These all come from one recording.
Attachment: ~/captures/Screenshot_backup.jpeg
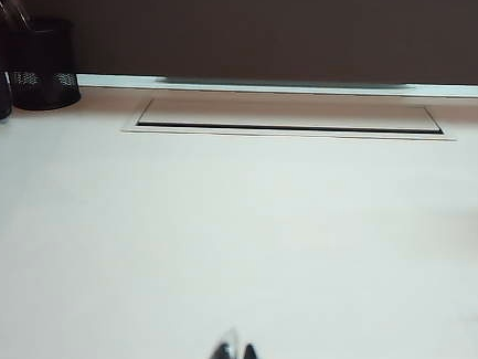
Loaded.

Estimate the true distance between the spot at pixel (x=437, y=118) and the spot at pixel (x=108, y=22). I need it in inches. 17.5
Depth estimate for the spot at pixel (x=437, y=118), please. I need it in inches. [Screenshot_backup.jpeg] 24.4
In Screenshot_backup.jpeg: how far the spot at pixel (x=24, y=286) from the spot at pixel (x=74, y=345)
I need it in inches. 2.9
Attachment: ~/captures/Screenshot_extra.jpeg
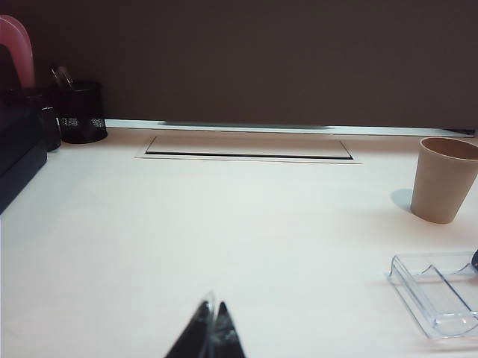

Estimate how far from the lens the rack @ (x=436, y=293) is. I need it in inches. 12.4
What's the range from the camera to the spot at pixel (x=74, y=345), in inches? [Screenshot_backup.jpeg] 12.2
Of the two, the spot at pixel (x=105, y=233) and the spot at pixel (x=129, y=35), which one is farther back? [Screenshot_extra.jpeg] spot at pixel (x=129, y=35)
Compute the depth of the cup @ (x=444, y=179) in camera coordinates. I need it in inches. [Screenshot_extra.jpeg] 15.4
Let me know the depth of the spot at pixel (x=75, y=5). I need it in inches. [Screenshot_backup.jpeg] 25.9
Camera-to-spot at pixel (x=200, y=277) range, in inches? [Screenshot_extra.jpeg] 12.9
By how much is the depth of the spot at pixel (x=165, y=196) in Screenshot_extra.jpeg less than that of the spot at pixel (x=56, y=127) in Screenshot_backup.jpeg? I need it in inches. 5.3
